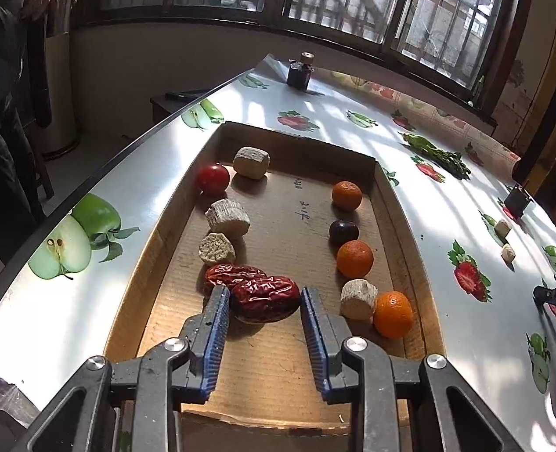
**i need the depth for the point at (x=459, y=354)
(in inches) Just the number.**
7.3

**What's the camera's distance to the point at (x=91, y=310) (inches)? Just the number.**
5.7

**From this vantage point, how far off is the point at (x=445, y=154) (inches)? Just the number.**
19.3

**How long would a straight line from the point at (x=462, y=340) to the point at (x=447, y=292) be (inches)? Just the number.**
2.2

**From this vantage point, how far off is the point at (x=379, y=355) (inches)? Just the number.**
2.8

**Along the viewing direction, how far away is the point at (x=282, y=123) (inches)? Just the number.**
16.9

